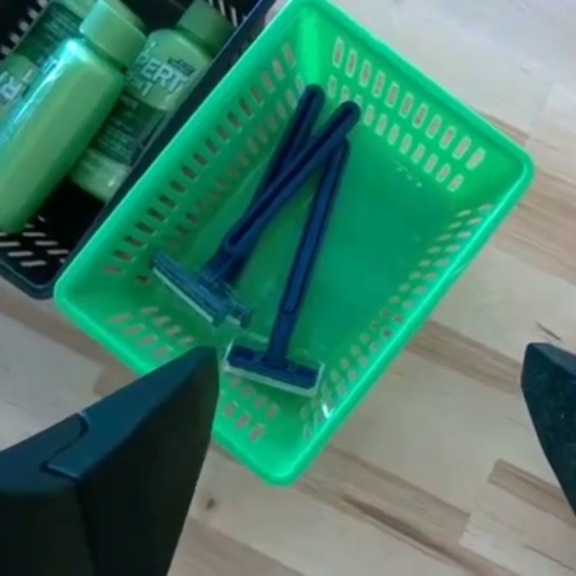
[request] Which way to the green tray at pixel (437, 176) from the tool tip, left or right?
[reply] right
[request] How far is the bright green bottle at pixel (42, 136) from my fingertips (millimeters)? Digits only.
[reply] 176
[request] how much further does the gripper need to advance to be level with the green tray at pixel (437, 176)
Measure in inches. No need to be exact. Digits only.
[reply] 6
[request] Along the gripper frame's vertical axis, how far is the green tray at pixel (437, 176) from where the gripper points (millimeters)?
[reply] 20 up
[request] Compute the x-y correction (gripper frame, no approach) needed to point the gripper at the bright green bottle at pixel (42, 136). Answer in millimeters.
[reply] 127 left / 41 up
